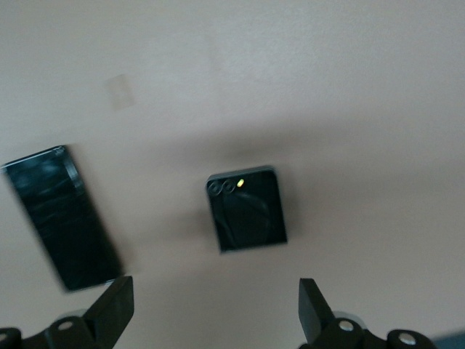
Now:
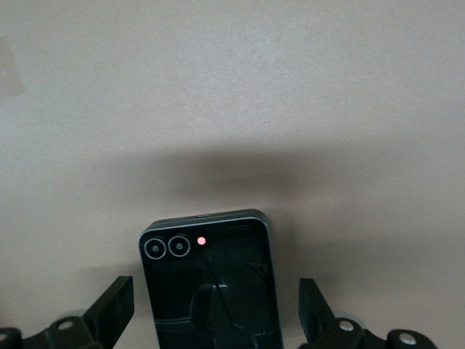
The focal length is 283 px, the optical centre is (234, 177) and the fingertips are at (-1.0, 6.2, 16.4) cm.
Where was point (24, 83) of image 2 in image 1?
[134, 99]
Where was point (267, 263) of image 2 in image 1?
[277, 195]
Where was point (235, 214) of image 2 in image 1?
[257, 166]
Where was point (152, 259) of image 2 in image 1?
[213, 195]
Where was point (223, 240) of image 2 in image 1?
[252, 182]
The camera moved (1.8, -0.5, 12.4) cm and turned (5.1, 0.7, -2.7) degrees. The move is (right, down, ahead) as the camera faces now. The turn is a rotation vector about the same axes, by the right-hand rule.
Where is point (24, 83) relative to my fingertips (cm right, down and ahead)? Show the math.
In image 1: (134, 99)
Lens distortion: small
Without the rotation = (134, 99) rotated by (-5.1, -0.7, 2.7) degrees = (135, 121)
Parallax in x = 135 - 24 = 111 px
Pixels from centre = 135 - 234 = -99 px
Depth = (focal length * move right - pixels from centre * move ahead) / parallax = (283 * 1.8 - (-99) * 12.4) / 111 = (509.4 - (-1227.6)) / 111 = 1737 / 111 = 15.6 cm
Right of the camera: about -11.7 cm
Down from the camera: about -5.3 cm
From the fingertips = (right, down, depth) - fingertips = (-11.7, -5.3, 15.6) - (-1.0, 6.2, 16.4) = (-10.7, -11.5, -0.8) cm
Between the fingers? no
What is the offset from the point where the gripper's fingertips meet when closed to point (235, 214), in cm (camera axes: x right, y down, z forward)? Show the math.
In image 1: (257, 166)
Lens distortion: small
Without the rotation = (257, 166) rotated by (-5.1, -0.7, 2.7) degrees = (253, 192)
Parallax in y = 192 - 214 = -22 px
Pixels from centre = 192 - 177 = 15 px
Depth = (focal length * move down - pixels from centre * move ahead) / parallax = (283 * (-0.5) - 15 * 12.4) / (-22) = (-141.5 - 186) / (-22) = -327.5 / (-22) = 14.9 cm
Right of the camera = (x - centre x) * depth / focal length = (235 - 234) * 14.9 / 283 = 0.1 cm
Down from the camera = (y - centre y) * depth / focal length = (214 - 177) * 14.9 / 283 = 1.9 cm
From the fingertips = (right, down, depth) - fingertips = (0.1, 1.9, 14.9) - (-1.0, 6.2, 16.4) = (1.1, -4.3, -1.5) cm
Between the fingers? no
